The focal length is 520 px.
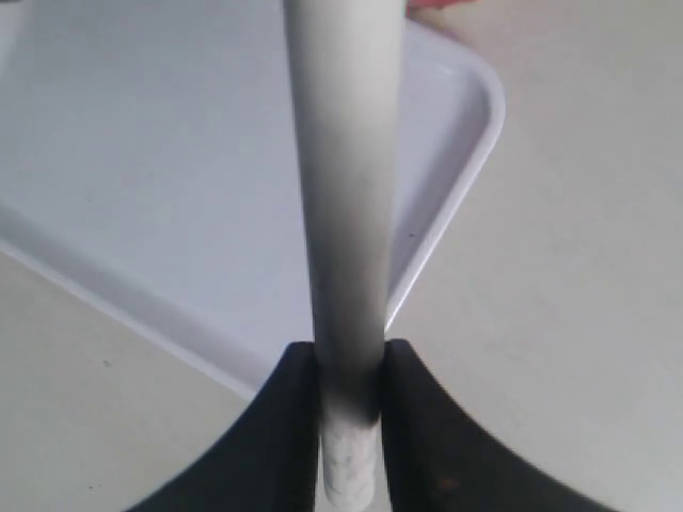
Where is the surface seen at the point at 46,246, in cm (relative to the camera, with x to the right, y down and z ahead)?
(-15.5, 0.6, 28.1)

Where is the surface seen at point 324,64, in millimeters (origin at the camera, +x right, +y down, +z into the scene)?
(-2, -24, 74)

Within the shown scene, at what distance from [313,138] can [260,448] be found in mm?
47

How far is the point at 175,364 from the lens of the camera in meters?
0.273

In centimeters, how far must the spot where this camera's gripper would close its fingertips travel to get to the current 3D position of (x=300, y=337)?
14.2

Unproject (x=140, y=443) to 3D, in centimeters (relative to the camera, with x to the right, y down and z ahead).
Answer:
(-10.6, 11.1, 28.2)

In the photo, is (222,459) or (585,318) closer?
(222,459)

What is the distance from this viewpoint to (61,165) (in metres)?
0.276

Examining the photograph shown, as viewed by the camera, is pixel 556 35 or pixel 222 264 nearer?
pixel 556 35

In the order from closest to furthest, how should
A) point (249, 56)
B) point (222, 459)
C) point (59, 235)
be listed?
point (222, 459)
point (249, 56)
point (59, 235)

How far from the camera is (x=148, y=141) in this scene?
0.872 ft

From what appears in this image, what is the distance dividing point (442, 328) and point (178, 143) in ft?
0.515

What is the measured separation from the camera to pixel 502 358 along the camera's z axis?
0.243m

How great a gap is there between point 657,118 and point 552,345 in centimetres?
10.7

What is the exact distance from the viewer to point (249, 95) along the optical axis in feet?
0.835

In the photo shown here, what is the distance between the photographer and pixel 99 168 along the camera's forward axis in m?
0.272

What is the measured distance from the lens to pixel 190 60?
25.9 centimetres

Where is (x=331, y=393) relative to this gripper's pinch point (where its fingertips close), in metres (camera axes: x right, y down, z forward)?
(-0.003, -0.001, -0.010)

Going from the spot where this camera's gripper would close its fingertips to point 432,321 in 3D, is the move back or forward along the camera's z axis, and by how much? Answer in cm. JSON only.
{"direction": "forward", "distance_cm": 12.8}

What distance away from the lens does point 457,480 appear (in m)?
0.066

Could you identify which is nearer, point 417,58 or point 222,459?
point 222,459

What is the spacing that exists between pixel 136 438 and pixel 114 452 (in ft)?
0.052

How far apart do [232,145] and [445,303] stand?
0.419ft

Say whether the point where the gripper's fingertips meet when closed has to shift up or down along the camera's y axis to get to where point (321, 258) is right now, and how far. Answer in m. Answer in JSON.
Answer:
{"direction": "up", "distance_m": 0.029}

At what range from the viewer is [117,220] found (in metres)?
0.272

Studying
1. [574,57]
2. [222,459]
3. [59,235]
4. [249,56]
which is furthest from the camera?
[59,235]

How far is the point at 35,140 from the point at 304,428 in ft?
0.840
